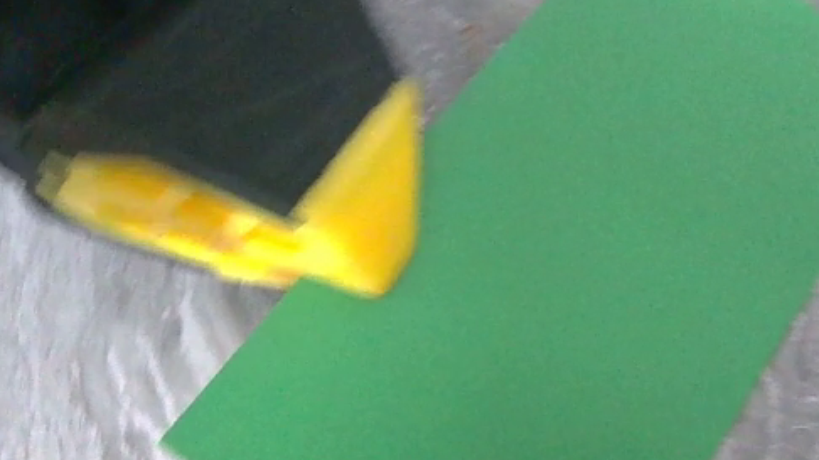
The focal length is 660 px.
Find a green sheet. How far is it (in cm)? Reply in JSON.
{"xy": [481, 443], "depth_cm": 13.5}
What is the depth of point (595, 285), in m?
0.149
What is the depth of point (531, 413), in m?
0.139
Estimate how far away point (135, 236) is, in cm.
12.5
